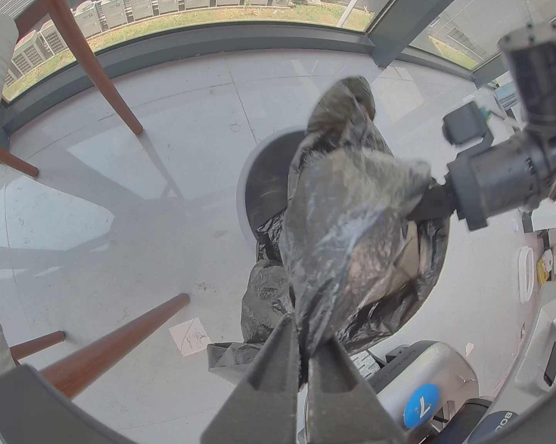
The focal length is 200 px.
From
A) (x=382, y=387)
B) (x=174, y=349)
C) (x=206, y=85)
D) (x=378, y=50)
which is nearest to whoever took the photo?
(x=382, y=387)

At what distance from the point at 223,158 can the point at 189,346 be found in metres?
0.453

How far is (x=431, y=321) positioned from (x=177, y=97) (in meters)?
1.100

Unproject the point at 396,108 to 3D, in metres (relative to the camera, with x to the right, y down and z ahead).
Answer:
(0.479, -0.464, 0.668)

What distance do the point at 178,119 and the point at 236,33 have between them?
1.125ft

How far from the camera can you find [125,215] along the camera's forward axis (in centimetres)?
40.8

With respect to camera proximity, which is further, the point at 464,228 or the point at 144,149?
the point at 464,228

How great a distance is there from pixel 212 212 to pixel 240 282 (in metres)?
0.173

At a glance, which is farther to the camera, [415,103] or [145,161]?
[415,103]

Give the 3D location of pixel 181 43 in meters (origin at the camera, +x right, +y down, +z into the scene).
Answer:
(-0.291, -0.506, 0.426)

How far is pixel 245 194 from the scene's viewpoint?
0.239 metres

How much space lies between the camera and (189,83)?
0.476 metres

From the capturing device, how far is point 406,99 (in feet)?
2.300

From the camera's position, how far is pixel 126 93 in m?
0.427

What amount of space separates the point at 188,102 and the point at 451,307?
1169mm

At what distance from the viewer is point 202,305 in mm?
426

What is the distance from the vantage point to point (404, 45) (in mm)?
547

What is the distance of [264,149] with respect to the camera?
25.0 cm

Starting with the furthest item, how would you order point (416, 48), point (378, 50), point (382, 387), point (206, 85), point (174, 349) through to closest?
point (416, 48)
point (378, 50)
point (206, 85)
point (174, 349)
point (382, 387)

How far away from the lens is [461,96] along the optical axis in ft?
3.027

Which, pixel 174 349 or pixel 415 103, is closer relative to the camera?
pixel 174 349

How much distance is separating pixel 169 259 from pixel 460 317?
1.097 meters

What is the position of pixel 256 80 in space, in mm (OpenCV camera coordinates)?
(-71, -424, 527)
